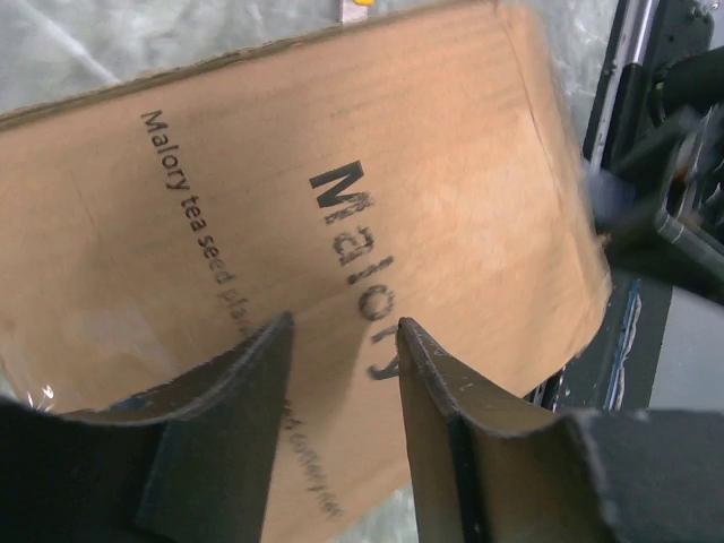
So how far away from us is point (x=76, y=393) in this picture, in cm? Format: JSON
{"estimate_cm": 12.8}
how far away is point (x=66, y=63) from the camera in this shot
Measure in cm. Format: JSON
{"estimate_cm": 20.4}
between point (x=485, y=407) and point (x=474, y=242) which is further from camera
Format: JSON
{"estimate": "point (x=474, y=242)"}
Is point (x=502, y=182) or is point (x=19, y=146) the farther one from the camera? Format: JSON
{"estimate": "point (x=502, y=182)"}
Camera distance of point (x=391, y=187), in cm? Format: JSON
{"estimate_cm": 16.3}
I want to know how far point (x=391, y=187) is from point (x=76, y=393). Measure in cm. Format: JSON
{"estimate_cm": 12.1}
